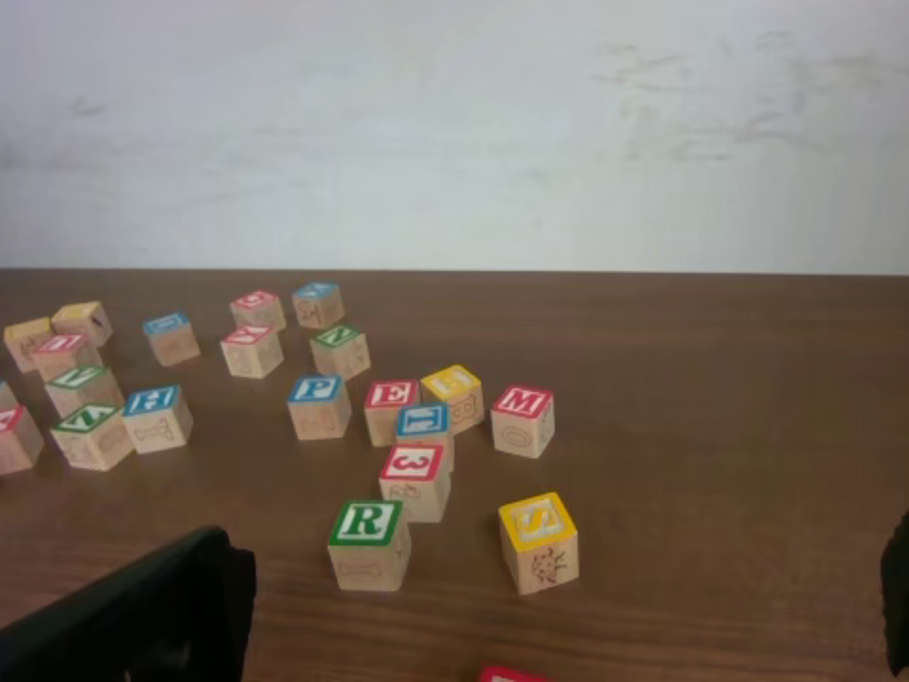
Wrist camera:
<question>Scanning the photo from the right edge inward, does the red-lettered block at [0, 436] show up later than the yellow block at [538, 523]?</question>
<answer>yes</answer>
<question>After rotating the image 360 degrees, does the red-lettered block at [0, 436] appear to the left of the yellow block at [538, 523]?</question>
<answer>yes</answer>
